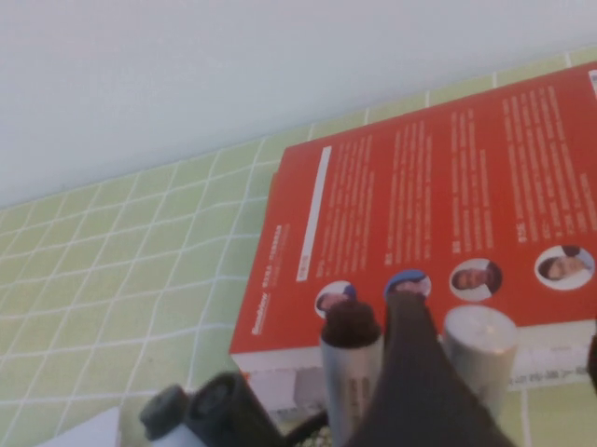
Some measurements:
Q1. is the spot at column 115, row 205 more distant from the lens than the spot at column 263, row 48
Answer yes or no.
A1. Yes

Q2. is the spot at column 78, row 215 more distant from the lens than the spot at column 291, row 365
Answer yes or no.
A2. Yes

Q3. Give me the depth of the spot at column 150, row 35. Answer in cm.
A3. 45.0 cm

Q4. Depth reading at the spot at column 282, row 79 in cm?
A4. 45.8 cm

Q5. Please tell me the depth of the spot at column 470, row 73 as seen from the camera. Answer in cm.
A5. 42.5 cm

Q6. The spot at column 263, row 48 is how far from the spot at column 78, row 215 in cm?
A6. 24.4 cm

